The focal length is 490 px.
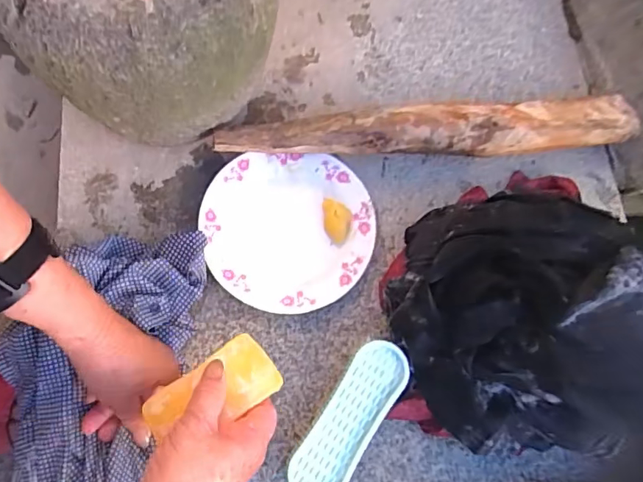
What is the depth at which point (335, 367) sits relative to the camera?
1.549 feet

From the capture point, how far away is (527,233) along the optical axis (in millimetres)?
393

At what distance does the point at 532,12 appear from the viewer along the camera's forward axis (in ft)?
2.069

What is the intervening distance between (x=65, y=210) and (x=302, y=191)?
9.81 inches

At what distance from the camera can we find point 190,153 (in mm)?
515

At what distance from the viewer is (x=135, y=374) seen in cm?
37.2

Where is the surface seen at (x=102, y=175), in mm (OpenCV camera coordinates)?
(-234, -70, 494)

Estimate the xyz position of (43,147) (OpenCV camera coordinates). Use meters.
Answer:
(-0.348, -0.117, 0.572)

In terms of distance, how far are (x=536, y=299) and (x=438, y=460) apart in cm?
19.3

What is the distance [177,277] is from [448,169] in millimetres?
312

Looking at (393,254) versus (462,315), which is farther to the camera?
(393,254)

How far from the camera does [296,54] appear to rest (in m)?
0.568

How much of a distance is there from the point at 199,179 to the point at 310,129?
0.420 ft

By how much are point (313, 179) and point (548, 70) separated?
32.0cm

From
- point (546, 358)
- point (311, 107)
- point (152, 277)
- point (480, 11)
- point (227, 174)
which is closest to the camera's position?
point (546, 358)

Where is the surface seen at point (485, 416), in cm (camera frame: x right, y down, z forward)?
(13.1, 14.2, 40.9)

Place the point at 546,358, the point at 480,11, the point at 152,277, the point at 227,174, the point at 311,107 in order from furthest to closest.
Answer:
the point at 480,11 > the point at 311,107 > the point at 227,174 > the point at 152,277 > the point at 546,358

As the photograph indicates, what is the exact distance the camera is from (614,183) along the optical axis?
0.585 metres

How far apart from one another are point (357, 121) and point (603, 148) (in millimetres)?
287

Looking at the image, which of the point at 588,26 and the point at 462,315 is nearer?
the point at 462,315

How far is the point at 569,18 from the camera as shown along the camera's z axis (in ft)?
2.082

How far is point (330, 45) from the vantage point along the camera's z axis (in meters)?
0.576
